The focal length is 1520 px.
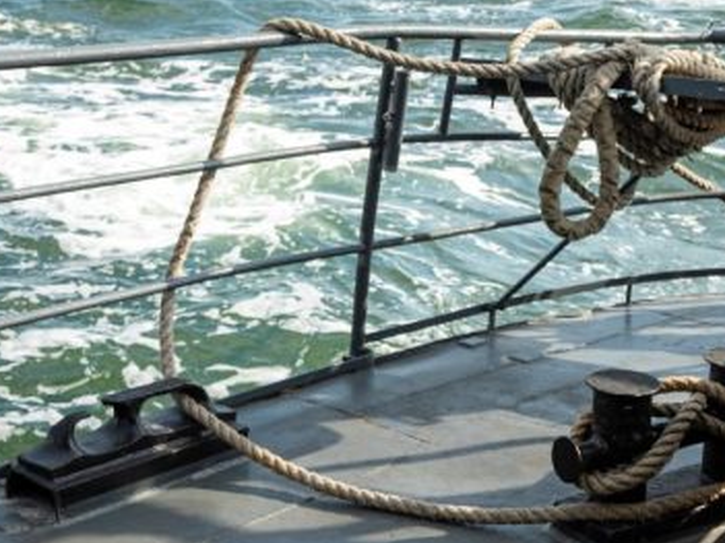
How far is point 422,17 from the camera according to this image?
20385mm

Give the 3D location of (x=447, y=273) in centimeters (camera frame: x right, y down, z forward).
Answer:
(60, 1, 1077)

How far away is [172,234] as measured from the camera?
1123cm

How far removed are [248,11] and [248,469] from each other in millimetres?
17883

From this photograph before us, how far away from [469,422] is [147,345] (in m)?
4.73

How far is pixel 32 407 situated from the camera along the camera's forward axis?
831cm

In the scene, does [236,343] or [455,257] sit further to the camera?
[455,257]

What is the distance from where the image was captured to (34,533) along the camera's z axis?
149 inches

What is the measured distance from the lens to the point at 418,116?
14912 mm

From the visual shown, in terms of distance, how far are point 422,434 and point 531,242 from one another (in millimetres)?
7233

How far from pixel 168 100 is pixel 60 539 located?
1140 cm

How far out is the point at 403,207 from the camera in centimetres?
1228

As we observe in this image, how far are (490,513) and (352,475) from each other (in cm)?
56

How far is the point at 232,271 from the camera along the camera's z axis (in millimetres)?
4074

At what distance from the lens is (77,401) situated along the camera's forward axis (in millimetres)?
8374

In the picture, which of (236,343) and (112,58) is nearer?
(112,58)

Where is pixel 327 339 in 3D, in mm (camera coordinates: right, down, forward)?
(-212, 418, 9512)

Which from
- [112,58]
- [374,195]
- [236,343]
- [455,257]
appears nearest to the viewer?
[112,58]

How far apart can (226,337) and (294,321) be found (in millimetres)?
510

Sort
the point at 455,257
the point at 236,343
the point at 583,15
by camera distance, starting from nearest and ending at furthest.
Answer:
the point at 236,343
the point at 455,257
the point at 583,15

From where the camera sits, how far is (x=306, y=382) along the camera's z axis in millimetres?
4844

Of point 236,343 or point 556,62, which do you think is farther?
point 236,343

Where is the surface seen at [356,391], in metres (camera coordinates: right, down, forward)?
(-0.02, 0.37, 4.79)
